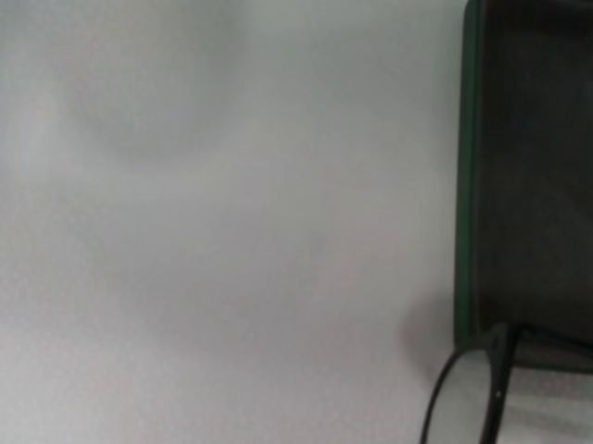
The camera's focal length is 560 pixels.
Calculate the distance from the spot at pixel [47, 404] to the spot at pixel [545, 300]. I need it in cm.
About 21.1 centimetres.
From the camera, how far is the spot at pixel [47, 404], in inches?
The spot at pixel [47, 404] sits about 9.2 inches away.
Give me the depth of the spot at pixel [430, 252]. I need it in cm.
The camera is 24.7 centimetres from the spot at pixel [430, 252].
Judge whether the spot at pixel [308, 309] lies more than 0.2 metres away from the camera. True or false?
true
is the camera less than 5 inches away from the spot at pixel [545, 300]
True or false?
false
